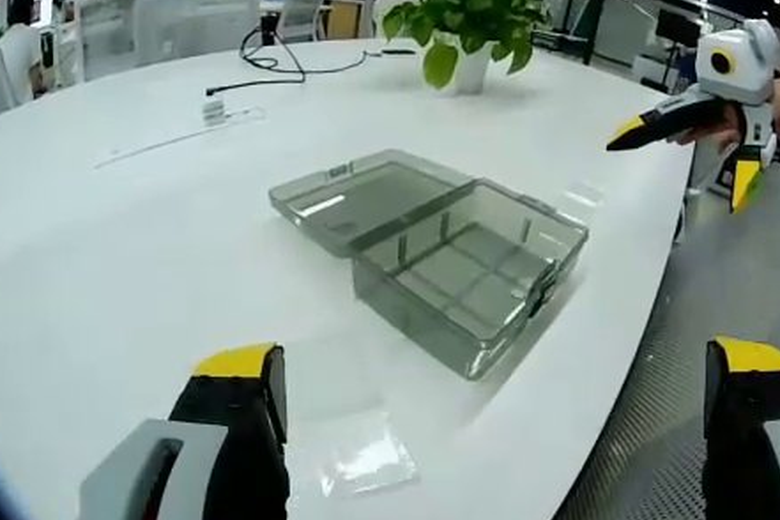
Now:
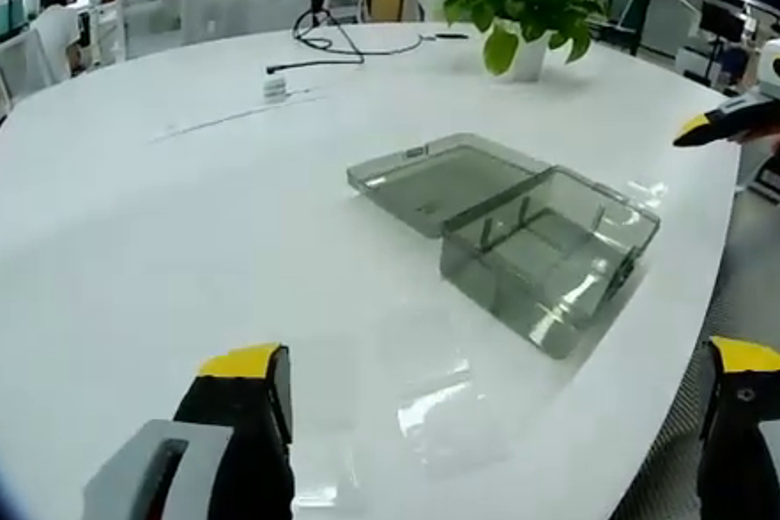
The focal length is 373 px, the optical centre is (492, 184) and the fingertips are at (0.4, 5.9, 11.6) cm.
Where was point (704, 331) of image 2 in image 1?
[644, 345]
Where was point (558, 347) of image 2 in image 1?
[472, 368]
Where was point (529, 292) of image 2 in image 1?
[442, 312]
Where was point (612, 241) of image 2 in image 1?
[539, 254]
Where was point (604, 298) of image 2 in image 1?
[524, 314]
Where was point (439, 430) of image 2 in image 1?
[348, 454]
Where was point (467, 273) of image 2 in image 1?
[380, 293]
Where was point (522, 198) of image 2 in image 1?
[442, 214]
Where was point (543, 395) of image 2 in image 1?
[458, 418]
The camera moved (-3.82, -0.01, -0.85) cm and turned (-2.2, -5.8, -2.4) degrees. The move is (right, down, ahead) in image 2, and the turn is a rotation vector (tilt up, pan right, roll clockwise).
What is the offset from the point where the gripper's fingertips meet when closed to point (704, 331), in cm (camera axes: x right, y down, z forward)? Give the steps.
Same point in image 1: (644, 345)
Lens distortion: too large to triangulate
Estimated depth ~ 28.1 cm
Right of the camera ~ 19.4 cm
Down from the camera ~ 13.5 cm
From the fingertips = (right, down, depth) - fingertips = (19.4, 13.5, 28.1) - (0.4, 5.9, 11.6) = (19.0, 7.6, 16.5) cm
Between the fingers? no
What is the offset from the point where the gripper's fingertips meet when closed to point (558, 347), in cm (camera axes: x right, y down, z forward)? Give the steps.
Same point in image 1: (472, 368)
Lens distortion: too large to triangulate
Estimated depth ~ 21.7 cm
Right of the camera ~ 4.2 cm
Down from the camera ~ 10.3 cm
From the fingertips = (right, down, depth) - fingertips = (4.2, 10.3, 21.7) - (0.4, 5.9, 11.6) = (3.8, 4.4, 10.1) cm
Between the fingers? no
